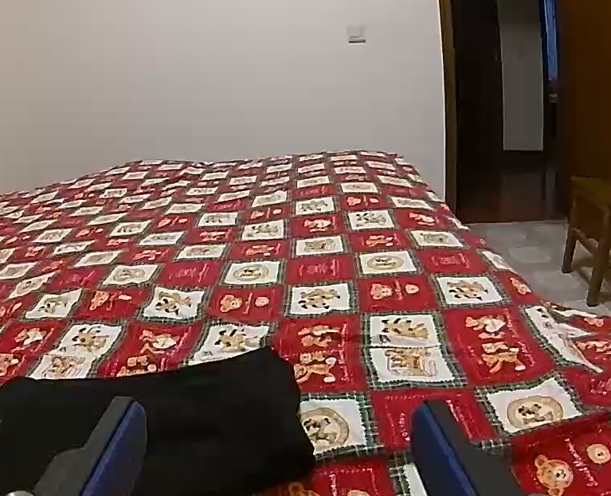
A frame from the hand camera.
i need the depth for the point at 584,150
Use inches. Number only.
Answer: 91.2
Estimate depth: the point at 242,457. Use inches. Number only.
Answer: 12.7
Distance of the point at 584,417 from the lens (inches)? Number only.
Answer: 12.8
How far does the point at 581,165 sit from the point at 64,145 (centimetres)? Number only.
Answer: 269.6
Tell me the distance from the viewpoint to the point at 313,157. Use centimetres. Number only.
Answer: 147.3
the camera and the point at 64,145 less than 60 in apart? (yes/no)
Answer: No.
